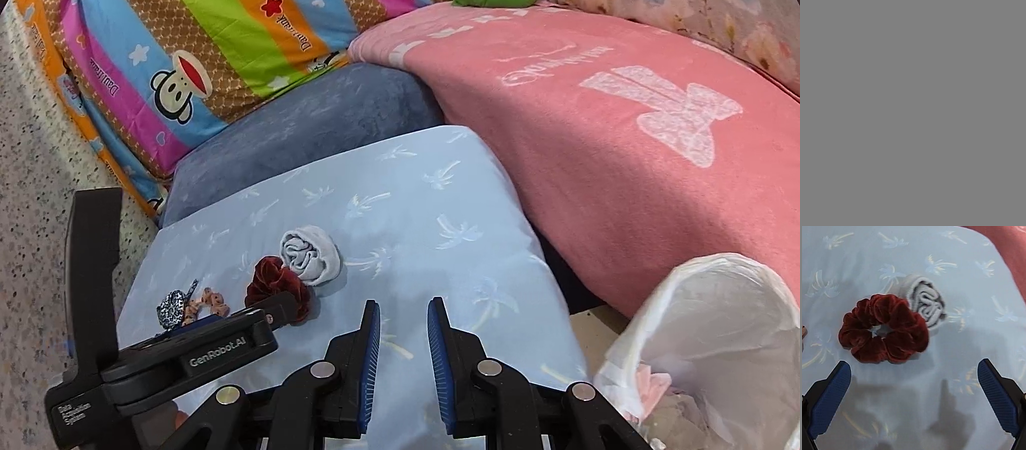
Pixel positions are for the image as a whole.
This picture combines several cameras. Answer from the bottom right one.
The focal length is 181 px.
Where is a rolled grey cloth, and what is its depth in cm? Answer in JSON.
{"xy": [927, 304], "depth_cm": 16.1}
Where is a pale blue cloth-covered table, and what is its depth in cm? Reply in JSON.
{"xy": [881, 247], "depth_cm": 25.6}
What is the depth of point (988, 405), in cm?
16.7
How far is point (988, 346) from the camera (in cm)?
20.8
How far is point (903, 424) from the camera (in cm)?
14.4
